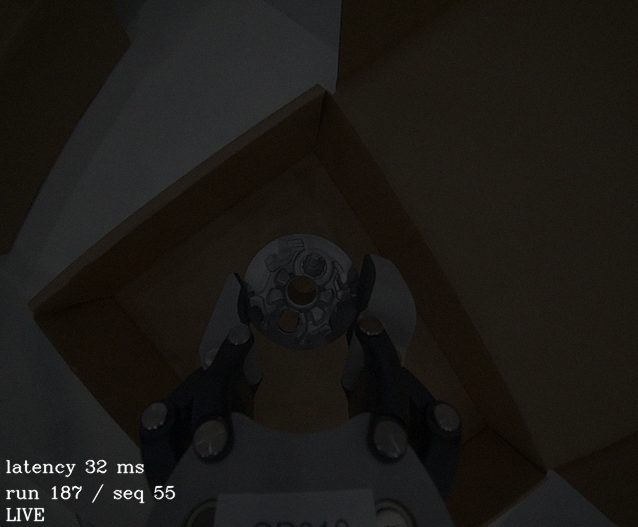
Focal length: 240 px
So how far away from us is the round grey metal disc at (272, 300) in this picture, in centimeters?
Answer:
around 12.3 cm
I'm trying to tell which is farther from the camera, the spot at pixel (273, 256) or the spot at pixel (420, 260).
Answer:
the spot at pixel (420, 260)
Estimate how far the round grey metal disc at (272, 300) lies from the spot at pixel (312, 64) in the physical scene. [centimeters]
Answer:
around 20.1 cm
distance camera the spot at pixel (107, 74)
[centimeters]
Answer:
around 17.9 cm
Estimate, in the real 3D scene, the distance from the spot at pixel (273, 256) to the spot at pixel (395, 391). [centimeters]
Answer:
around 8.0 cm
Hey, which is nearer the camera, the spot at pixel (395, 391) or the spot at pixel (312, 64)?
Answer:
the spot at pixel (395, 391)
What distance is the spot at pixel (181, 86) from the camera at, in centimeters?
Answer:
around 18.9 cm
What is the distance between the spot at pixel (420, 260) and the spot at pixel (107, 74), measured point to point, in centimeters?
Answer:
around 28.6 cm
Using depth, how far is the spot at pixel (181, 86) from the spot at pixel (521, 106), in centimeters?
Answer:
around 23.8 cm
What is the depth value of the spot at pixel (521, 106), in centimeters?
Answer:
around 11.3 cm
